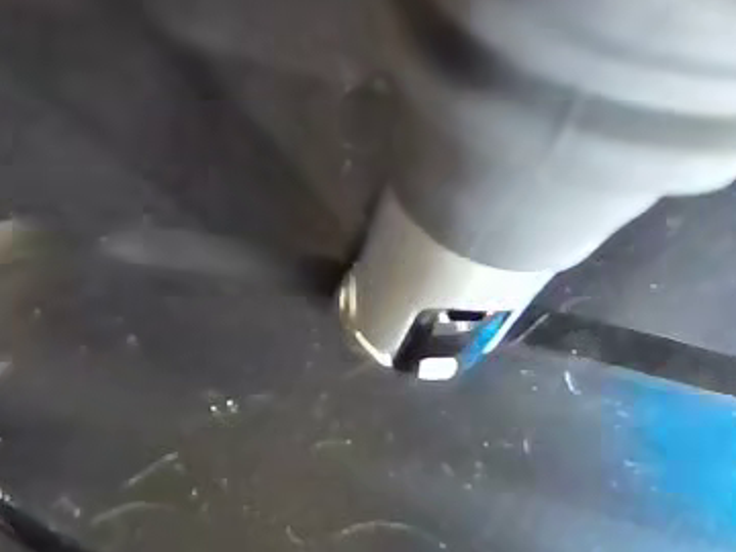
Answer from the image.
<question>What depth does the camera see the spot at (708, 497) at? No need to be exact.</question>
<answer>approximately 14 cm</answer>
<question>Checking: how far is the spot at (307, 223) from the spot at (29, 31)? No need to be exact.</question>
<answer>approximately 7 cm</answer>
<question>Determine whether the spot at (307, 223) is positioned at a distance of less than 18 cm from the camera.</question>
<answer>yes</answer>
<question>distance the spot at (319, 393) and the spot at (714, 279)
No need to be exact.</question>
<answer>approximately 9 cm</answer>
